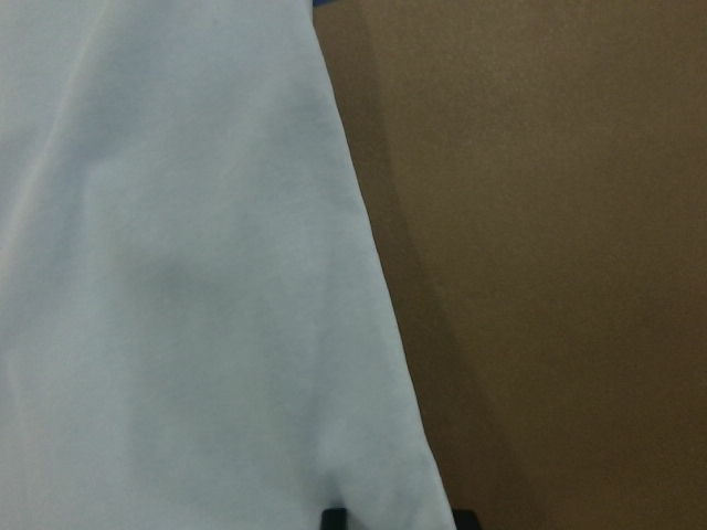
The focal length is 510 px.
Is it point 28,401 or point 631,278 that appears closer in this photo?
point 631,278

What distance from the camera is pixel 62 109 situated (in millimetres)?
189

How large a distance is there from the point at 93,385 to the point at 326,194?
0.103 metres

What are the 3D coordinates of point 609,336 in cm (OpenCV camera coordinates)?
(7.4, 2.1, 15.0)

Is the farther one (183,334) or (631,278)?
(183,334)

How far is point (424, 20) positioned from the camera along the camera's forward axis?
17.2 cm

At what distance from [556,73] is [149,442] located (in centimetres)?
17.7

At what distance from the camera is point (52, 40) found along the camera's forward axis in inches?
7.62

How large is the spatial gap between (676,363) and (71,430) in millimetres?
194

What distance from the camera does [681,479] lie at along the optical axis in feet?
0.465

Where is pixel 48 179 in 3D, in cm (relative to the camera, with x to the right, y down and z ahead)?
(-11.3, -3.1, 18.7)

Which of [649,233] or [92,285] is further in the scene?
[92,285]

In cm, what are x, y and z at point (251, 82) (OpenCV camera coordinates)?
(-3.6, -6.3, 17.7)

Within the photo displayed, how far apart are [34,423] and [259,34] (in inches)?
6.21

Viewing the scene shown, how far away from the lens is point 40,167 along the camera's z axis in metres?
0.188

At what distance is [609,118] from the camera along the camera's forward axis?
0.156m

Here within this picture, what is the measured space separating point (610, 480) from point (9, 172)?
0.229 m

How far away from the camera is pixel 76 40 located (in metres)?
0.191

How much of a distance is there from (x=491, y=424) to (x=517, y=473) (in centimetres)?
1.5

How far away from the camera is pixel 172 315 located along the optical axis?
173 mm

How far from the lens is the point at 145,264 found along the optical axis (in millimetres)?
177
